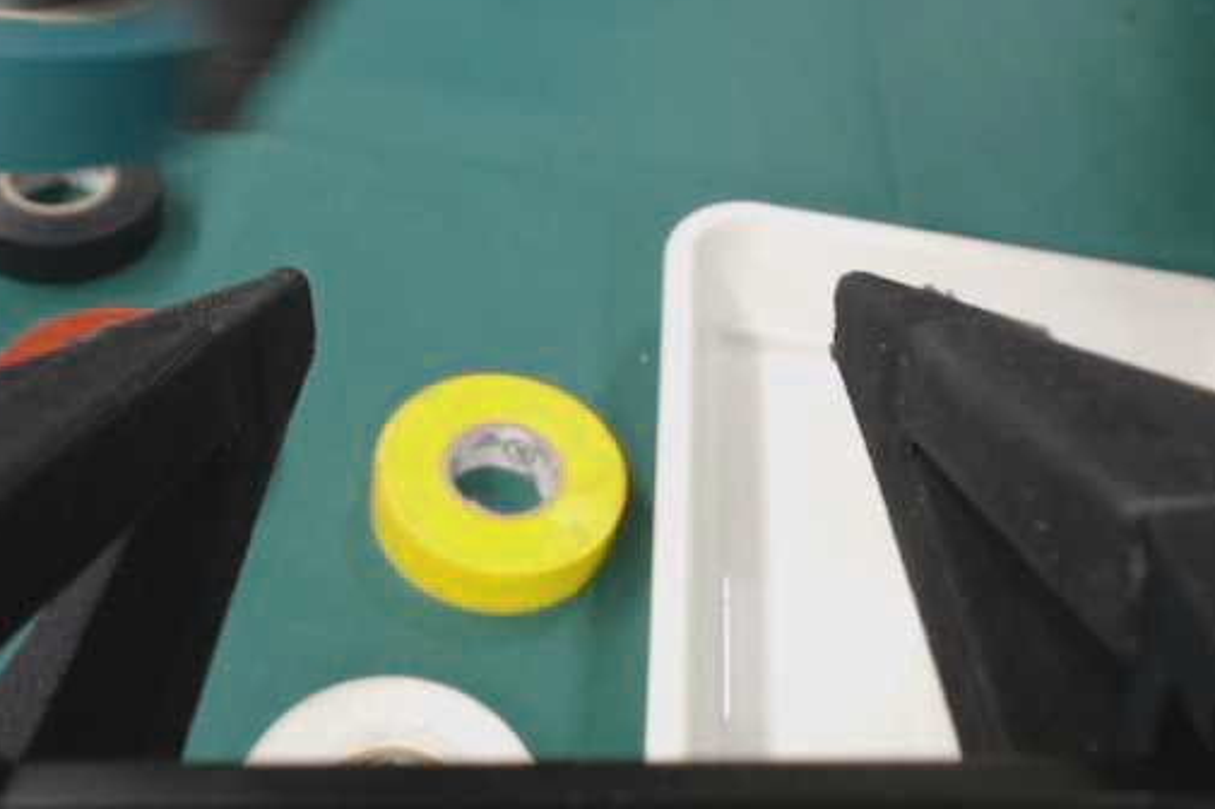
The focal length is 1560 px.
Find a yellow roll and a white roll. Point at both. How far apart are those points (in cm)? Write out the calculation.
Yellow roll: at (499, 487), depth ~ 46.2 cm
White roll: at (388, 723), depth ~ 38.2 cm
Difference in the image plane ~ 5.0 cm
Depth difference = 46.2 - 38.2 = 8.0 cm
Total distance = sqrt(difference in the image plane**2 + depth difference**2) = sqrt(5.0**2 + 8.0**2) = 9.4 cm
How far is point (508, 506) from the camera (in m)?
0.458
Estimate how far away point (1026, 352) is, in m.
0.119
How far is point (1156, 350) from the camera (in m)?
0.531
